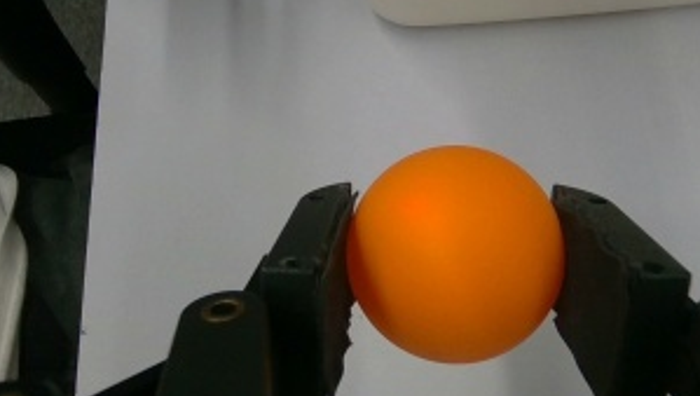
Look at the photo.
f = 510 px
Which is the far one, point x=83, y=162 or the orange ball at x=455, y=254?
Point x=83, y=162.
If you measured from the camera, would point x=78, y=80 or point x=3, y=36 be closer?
Point x=3, y=36.
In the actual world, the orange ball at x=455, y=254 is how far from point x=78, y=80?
0.552 metres.
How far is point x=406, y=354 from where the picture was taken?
0.233 metres.
